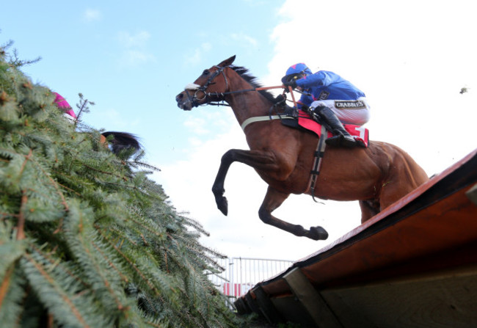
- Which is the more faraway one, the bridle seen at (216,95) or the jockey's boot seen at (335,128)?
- the bridle
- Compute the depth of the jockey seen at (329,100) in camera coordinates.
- about 350 centimetres
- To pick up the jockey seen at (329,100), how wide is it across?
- about 45 centimetres
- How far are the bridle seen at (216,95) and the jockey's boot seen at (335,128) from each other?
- about 116 centimetres
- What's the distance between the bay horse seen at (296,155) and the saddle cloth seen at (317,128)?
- about 29 centimetres
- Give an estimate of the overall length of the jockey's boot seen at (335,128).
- about 42 centimetres
